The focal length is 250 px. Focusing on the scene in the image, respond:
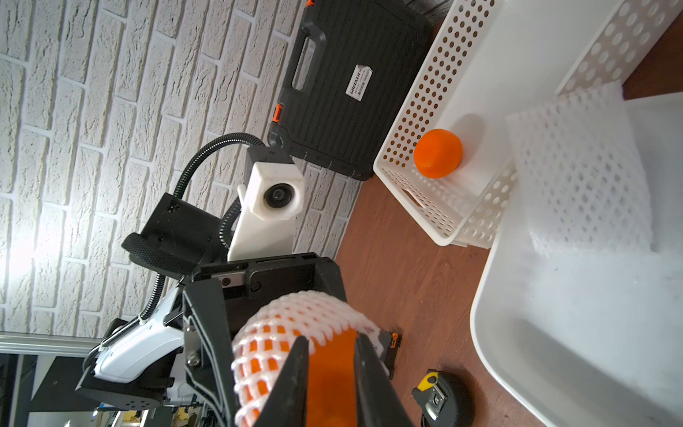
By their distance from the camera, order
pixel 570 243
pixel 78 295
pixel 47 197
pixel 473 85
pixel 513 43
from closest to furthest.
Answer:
pixel 570 243
pixel 513 43
pixel 473 85
pixel 47 197
pixel 78 295

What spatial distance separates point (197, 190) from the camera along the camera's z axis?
0.635 m

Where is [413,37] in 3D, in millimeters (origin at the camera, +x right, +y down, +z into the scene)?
(158, -362, 545)

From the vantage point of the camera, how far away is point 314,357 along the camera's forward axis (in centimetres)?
10.0

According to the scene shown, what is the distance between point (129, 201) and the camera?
1.935 ft

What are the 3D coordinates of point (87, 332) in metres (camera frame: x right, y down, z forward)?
(-0.695, 0.304, 0.650)

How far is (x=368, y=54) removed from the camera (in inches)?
21.08

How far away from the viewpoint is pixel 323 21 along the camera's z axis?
0.495m

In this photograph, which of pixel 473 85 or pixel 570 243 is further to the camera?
pixel 473 85

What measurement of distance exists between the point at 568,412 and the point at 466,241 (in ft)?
0.522

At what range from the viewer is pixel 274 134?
553mm

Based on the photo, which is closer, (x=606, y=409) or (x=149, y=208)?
(x=606, y=409)

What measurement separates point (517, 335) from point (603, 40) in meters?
0.271

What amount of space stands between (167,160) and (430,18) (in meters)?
0.704

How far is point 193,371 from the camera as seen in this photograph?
14.1 centimetres

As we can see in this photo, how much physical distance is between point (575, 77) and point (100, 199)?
34.05 inches

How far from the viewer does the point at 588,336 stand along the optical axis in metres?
0.234

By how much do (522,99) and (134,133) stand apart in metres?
0.760

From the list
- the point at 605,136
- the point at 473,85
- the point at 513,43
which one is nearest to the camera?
the point at 605,136

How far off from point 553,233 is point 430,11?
0.552 metres

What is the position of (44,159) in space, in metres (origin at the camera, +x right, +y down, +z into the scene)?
(-0.656, -0.110, 0.515)

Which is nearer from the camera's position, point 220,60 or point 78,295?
point 220,60

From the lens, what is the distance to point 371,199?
64.3 centimetres
